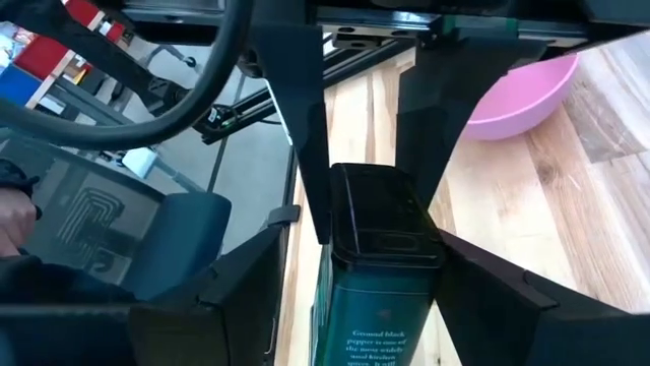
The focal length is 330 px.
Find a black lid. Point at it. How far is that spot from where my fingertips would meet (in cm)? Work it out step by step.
Where the fingertips would meet: pixel (357, 241), depth ≈ 10.9 cm
Black lid: pixel (381, 218), depth ≈ 9.6 cm
Ahead = object depth - fingertip depth = 9.6 - 10.9 = -1.3 cm
Right of the fingertips ≈ 0.6 cm
Down from the fingertips ≈ -0.9 cm
Distance = √(ahead² + right² + down²) = √((-1.3)² + 0.6² + (-0.9)²) = 1.7 cm
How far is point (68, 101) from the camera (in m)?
2.658
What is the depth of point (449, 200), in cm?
37.0
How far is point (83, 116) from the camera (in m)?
2.870
